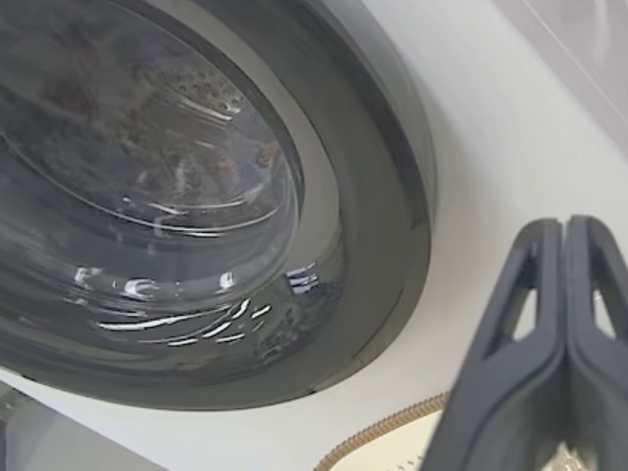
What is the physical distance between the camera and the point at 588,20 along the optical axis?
504mm

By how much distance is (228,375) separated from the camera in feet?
2.08

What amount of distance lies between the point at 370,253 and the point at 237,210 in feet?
0.38

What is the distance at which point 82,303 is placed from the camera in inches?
25.96

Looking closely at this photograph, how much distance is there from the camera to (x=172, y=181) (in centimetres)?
57.4

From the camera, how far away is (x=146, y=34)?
46.8cm

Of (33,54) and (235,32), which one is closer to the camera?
(235,32)

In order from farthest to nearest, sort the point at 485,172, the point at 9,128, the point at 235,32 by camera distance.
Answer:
1. the point at 9,128
2. the point at 485,172
3. the point at 235,32

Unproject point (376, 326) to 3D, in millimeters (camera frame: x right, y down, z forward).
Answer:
(43, 60, 534)

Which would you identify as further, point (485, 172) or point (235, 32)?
point (485, 172)

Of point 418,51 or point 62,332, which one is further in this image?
point 62,332

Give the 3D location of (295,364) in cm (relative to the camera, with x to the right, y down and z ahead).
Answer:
(-1.0, 9.1, 59.5)

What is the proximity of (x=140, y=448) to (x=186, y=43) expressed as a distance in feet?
1.55

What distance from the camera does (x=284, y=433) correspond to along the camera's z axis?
741mm

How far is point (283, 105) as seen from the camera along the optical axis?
1.452 feet

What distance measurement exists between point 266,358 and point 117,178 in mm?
166

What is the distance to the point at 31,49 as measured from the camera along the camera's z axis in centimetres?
50.7

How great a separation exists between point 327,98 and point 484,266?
0.19 meters

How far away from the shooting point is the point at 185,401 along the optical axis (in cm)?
67.2

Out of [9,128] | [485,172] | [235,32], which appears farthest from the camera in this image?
[9,128]

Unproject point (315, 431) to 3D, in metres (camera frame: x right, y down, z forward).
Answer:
(0.006, 0.172, 0.733)

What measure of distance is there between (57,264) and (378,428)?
280mm

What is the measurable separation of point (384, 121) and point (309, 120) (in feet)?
0.15
